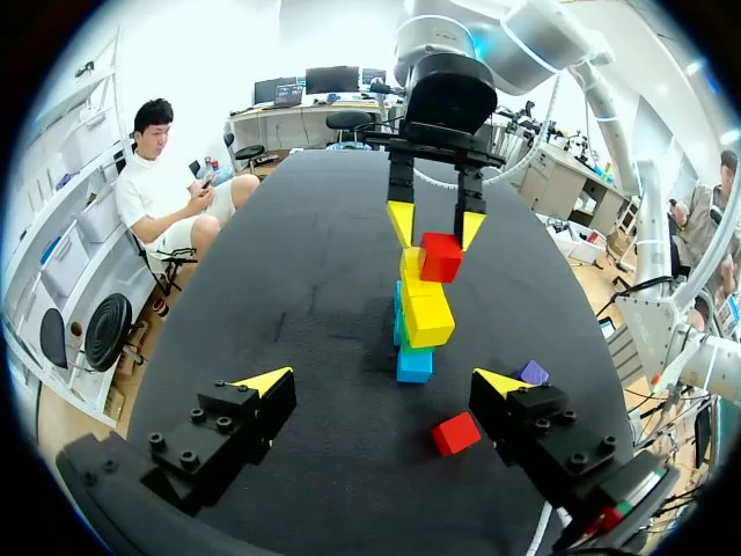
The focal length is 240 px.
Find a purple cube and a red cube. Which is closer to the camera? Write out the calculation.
Purple cube: at (530, 373), depth ≈ 21.0 cm
Red cube: at (441, 255), depth ≈ 18.6 cm
Compare the depths: 18.6 < 21.0
Answer: red cube
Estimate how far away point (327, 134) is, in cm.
252.3
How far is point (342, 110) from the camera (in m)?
1.863
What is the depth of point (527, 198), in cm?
179.7
